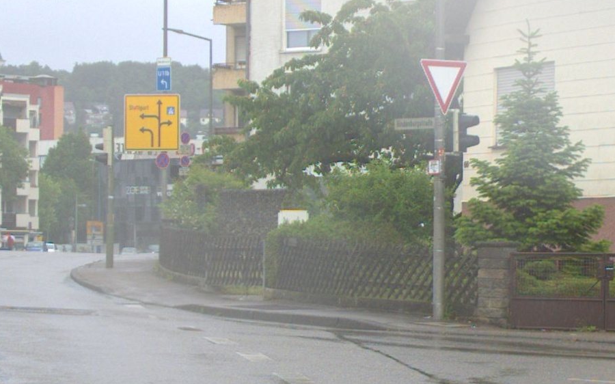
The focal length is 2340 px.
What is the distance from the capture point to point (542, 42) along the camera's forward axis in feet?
123

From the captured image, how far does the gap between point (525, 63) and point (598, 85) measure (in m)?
2.10

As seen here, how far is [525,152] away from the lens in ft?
124

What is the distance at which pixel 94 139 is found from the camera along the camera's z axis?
62.3 metres

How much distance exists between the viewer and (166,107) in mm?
62498

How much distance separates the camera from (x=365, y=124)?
42.4 metres

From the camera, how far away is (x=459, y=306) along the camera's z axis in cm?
3161

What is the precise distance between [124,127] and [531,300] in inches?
829

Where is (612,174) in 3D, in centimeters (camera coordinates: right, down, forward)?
(465, -27, 3572)

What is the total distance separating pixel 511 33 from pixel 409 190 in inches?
145

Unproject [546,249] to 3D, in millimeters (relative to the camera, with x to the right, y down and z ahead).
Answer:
(3254, 776, 31915)

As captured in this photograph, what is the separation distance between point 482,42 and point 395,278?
676cm

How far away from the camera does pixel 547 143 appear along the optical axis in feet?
105

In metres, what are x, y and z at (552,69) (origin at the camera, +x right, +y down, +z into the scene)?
(3.40, -1.69, 32.57)

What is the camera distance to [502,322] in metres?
31.1

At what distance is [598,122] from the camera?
1421 inches
